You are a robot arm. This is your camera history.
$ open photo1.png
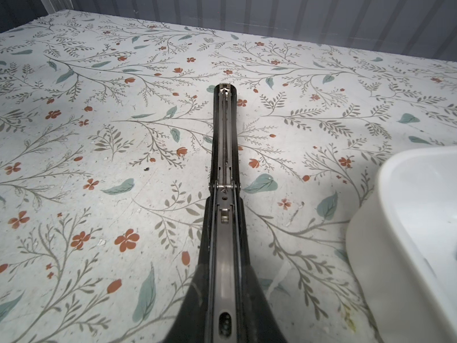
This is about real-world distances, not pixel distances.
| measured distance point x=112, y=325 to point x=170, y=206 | 8.1 cm |
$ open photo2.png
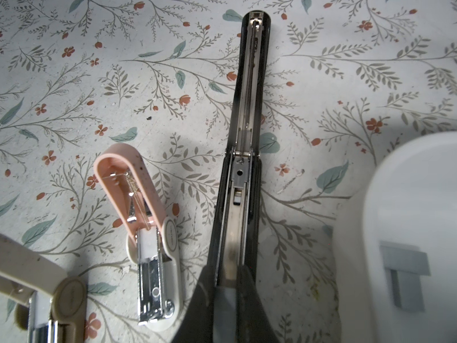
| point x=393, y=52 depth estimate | 18.7 cm |
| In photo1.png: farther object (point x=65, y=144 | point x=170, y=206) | point x=65, y=144 |
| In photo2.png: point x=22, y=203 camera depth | 17.3 cm |
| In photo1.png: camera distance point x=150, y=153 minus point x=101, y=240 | 5.3 cm |
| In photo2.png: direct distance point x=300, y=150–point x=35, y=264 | 19.7 cm |
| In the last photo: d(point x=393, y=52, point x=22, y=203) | 37.4 cm |
